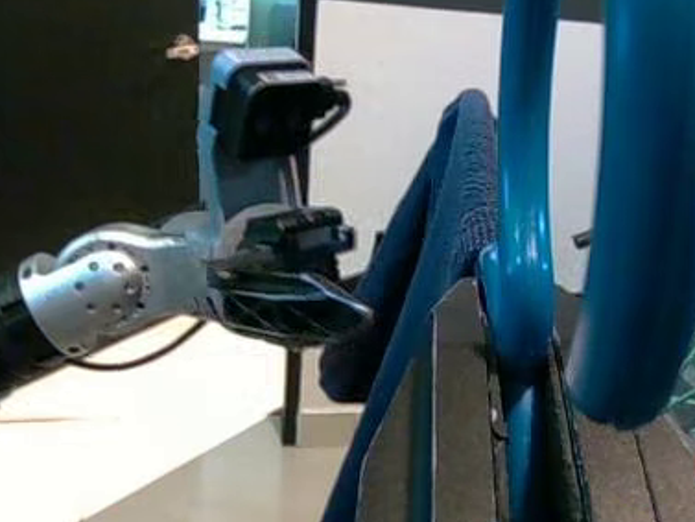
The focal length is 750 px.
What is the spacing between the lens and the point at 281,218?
1.141 ft

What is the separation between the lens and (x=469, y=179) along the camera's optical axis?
145 mm

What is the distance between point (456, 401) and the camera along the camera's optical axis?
0.074m

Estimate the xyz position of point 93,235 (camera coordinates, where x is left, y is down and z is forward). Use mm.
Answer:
(126, -14, 400)

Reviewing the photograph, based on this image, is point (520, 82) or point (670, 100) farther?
point (520, 82)

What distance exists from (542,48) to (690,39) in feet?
0.098

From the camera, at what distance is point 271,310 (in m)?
0.337

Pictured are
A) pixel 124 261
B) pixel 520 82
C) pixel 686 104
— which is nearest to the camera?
pixel 686 104

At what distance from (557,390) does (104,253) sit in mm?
344

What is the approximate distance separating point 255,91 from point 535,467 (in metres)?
0.279

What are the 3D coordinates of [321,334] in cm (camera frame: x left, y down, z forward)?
(1.0, 3.1, 33.2)

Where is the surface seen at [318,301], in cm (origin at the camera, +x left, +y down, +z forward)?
(1.2, 1.7, 32.7)

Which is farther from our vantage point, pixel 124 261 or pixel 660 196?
pixel 124 261

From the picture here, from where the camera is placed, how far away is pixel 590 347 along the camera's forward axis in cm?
5.9

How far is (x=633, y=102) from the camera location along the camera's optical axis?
0.056m

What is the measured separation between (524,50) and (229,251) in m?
0.280

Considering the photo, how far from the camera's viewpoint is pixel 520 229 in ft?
0.275

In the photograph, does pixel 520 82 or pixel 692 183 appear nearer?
pixel 692 183

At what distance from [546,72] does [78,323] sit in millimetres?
349

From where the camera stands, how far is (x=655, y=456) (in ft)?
0.228

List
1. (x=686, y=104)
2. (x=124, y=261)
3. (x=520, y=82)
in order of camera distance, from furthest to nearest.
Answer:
1. (x=124, y=261)
2. (x=520, y=82)
3. (x=686, y=104)

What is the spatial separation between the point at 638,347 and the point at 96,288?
1.183ft

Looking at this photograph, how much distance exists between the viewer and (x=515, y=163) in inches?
3.35
